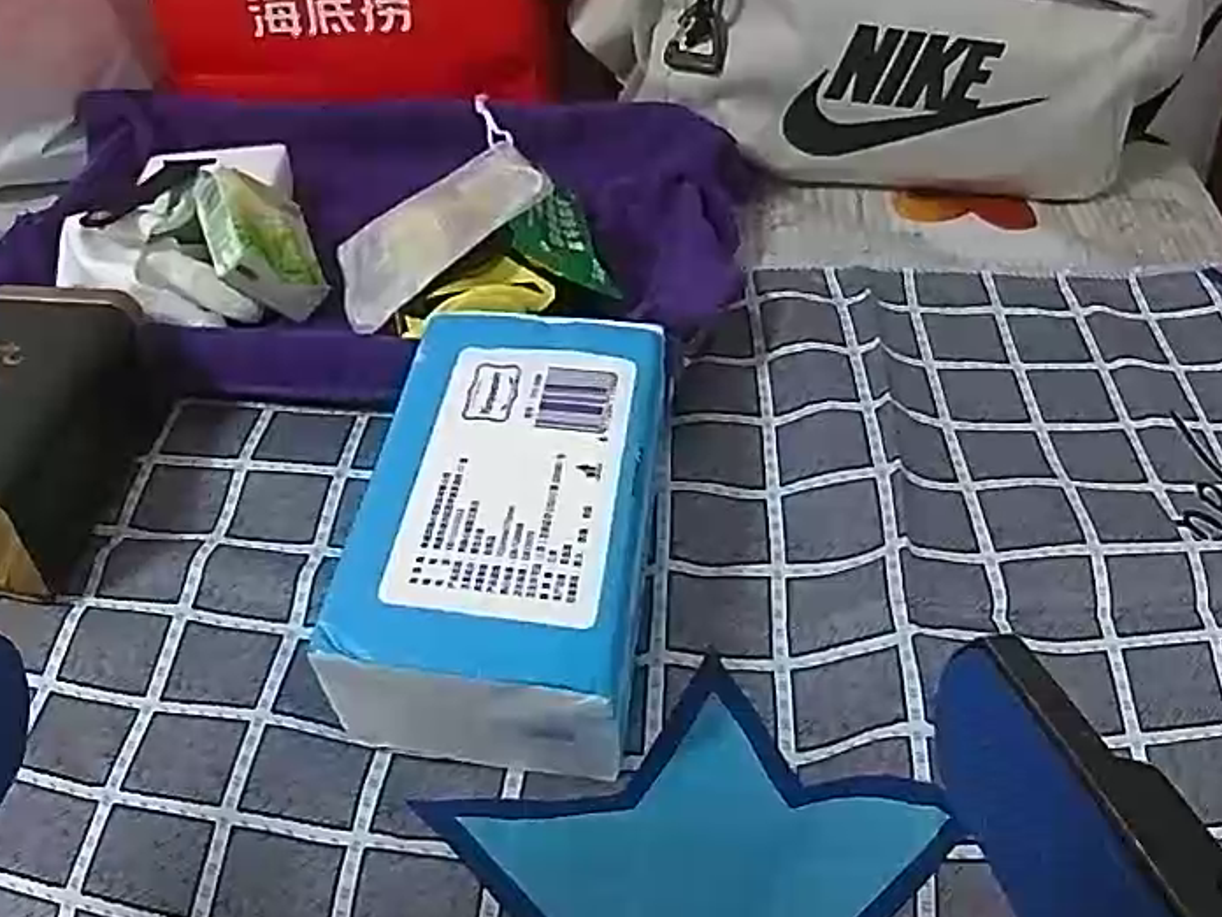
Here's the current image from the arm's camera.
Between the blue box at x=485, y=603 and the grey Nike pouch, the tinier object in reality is the blue box.
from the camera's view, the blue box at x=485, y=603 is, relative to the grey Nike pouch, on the left.
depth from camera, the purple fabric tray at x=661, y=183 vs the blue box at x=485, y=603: farther
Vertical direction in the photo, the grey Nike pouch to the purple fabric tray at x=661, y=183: down.
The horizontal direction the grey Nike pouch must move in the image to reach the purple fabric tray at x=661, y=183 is left.
